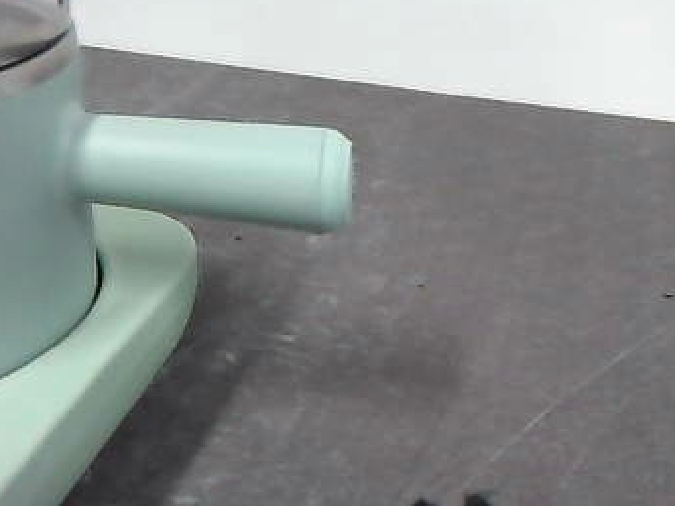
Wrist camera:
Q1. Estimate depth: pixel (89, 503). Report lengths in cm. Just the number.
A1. 30.7

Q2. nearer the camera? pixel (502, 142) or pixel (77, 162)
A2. pixel (77, 162)

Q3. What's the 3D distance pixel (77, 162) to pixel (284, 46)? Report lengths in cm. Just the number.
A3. 50.6

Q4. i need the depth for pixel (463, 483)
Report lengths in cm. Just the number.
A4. 31.8

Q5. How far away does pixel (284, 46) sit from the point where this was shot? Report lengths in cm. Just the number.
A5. 75.8

